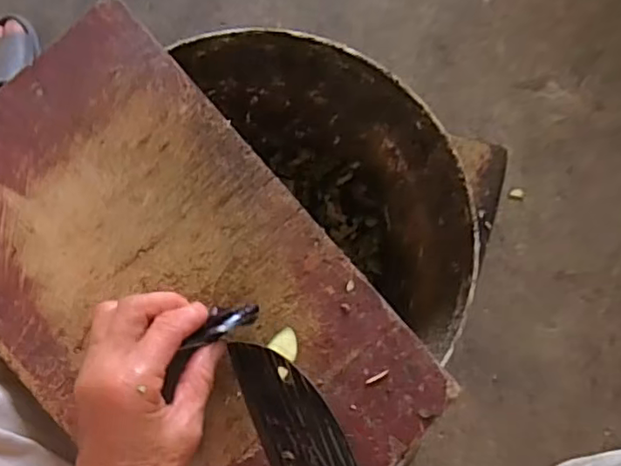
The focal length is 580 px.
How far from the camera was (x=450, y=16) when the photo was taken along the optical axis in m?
0.82

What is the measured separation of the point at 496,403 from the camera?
76.6 cm

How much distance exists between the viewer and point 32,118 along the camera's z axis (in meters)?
0.37

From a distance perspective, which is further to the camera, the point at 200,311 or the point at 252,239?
the point at 252,239

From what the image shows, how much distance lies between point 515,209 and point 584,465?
39.4cm

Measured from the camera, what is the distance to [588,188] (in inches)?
32.03

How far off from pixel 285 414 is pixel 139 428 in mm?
88

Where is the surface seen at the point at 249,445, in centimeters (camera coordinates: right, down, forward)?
(-4.0, 13.9, 36.1)

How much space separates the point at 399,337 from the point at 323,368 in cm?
5.3

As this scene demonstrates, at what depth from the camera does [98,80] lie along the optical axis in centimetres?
38.5

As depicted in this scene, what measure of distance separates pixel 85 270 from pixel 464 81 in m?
0.59

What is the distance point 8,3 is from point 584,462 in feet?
2.69

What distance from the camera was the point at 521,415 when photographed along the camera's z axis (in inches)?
30.24

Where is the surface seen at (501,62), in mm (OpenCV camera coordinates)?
(220, -199, 818)

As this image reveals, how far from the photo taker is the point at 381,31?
0.80 meters

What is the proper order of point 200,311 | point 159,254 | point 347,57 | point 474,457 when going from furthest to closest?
point 474,457
point 347,57
point 159,254
point 200,311

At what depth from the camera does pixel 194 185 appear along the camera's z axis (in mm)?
384

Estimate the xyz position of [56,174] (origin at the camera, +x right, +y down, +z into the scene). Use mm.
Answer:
(-169, -39, 371)

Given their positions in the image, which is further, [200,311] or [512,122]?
[512,122]

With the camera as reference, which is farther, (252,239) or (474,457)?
(474,457)

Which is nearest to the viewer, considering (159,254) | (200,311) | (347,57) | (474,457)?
(200,311)

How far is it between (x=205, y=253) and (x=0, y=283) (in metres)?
0.14

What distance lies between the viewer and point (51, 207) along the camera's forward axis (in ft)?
1.21
